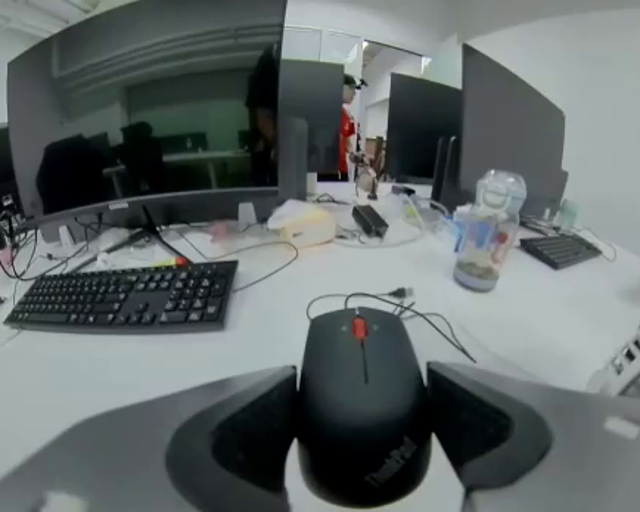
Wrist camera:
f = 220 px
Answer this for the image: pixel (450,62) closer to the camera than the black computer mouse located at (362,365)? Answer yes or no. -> no
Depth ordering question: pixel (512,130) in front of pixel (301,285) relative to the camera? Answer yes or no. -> no
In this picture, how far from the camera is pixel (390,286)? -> 12.4in
